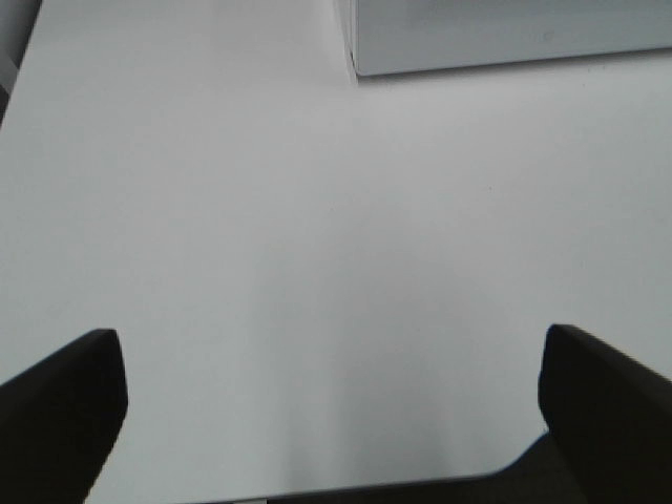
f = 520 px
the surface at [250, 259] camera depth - 15.9 inches.
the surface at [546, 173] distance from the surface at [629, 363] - 14.2 inches.
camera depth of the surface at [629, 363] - 3.9 inches.
